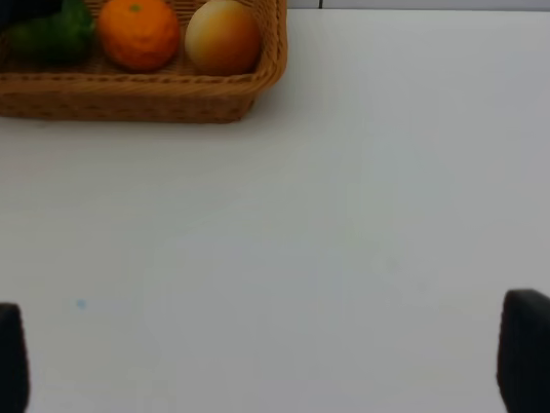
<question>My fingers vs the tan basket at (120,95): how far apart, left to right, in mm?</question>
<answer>100mm left</answer>
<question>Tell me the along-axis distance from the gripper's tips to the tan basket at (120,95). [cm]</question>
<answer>~38.7cm</answer>
